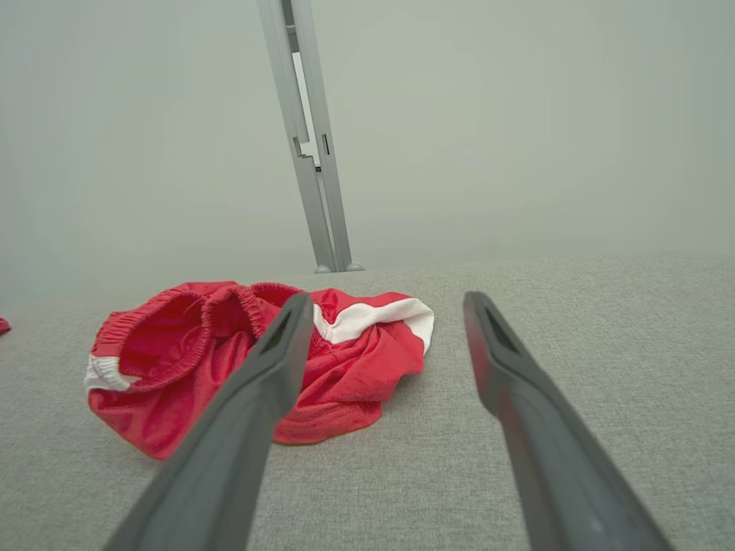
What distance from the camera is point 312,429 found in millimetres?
239

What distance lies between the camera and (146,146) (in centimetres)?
72.7

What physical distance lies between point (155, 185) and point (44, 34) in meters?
0.310

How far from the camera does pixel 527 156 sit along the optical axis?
66.2 centimetres

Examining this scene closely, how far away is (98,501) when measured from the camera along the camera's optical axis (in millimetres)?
229

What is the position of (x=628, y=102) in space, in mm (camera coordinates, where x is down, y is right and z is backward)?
(-284, 431, -605)

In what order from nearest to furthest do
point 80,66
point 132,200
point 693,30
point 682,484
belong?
1. point 682,484
2. point 693,30
3. point 80,66
4. point 132,200

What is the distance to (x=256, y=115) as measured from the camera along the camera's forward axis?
682 mm

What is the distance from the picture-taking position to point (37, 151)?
2.473 ft

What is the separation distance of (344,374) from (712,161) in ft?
2.513

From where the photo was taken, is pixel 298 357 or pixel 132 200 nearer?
pixel 298 357

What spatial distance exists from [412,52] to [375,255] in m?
0.371

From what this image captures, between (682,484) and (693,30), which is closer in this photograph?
(682,484)

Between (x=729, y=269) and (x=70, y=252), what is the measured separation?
1158mm

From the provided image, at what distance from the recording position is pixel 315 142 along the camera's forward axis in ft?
2.282

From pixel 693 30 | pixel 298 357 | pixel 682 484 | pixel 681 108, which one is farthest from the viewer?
pixel 681 108

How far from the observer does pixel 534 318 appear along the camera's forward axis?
334mm

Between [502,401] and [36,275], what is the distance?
3.794 feet

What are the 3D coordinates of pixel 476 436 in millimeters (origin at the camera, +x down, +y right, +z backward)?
(100, 68, -234)

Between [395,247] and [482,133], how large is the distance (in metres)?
0.266

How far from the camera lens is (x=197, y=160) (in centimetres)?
72.9

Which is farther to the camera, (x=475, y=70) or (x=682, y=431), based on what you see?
(x=475, y=70)

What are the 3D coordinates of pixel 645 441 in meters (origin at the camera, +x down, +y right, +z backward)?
(0.098, 0.163, -0.215)
